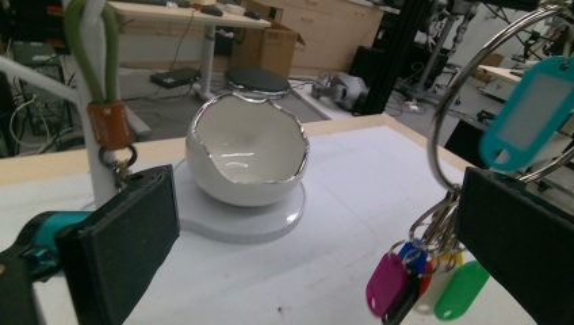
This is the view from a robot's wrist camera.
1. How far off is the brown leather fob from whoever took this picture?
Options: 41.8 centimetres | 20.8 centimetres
20.8 centimetres
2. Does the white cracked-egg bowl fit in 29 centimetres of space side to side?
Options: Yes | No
Yes
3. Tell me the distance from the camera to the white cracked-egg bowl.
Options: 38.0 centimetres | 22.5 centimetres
38.0 centimetres
